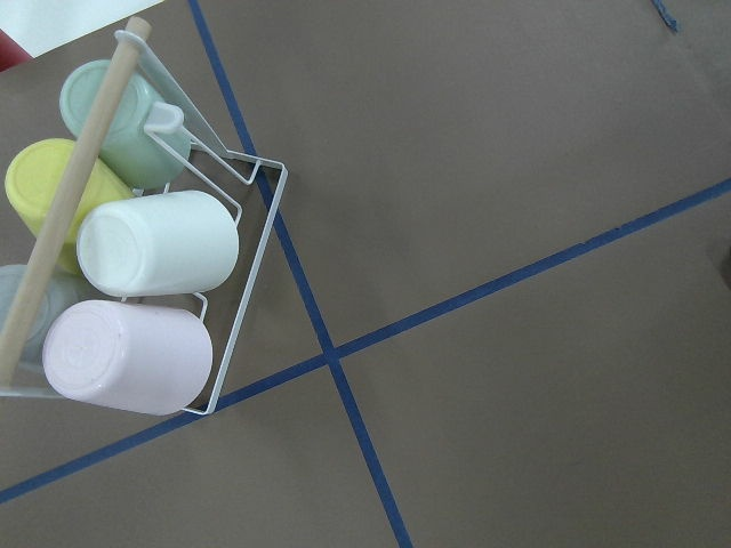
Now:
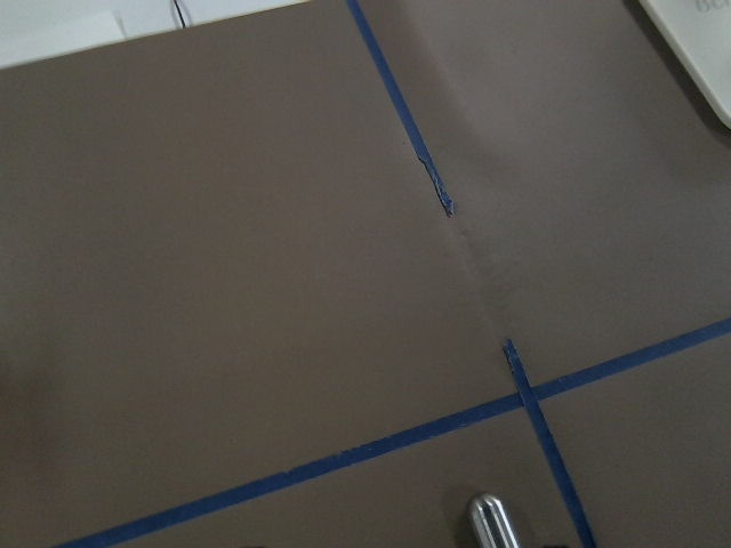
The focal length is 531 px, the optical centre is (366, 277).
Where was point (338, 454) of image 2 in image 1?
[617, 227]
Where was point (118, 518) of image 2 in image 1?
[462, 285]
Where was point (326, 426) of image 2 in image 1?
[603, 208]
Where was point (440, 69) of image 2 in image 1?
out of view
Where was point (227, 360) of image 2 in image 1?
[515, 169]
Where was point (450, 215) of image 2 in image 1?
[675, 34]
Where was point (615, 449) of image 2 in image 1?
out of view
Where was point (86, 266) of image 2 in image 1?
[386, 113]
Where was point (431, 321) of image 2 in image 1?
[673, 122]
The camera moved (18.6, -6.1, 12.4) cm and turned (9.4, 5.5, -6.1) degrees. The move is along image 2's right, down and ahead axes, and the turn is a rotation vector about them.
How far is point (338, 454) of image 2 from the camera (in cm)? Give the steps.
In image 1: (617, 227)
Lens distortion: small
Without the rotation = (617, 227) rotated by (-9.4, -5.5, 6.1) degrees = (557, 338)
Disparity in x = 557 - 338 = 219 px
Pixels from centre = 557 - 366 = 191 px
Depth = (focal length * move right - pixels from centre * move ahead) / disparity = (531 * 18.6 - 191 * 12.4) / 219 = (9876.6 - 2368.4) / 219 = 7508.2 / 219 = 34.3 cm
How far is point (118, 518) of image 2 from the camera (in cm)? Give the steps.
In image 1: (462, 285)
Lens distortion: small
Without the rotation = (462, 285) rotated by (-9.4, -5.5, 6.1) degrees = (405, 380)
Disparity in x = 405 - 118 = 287 px
Pixels from centre = 405 - 366 = 39 px
Depth = (focal length * move right - pixels from centre * move ahead) / disparity = (531 * 18.6 - 39 * 12.4) / 287 = (9876.6 - 483.6) / 287 = 9393 / 287 = 32.7 cm
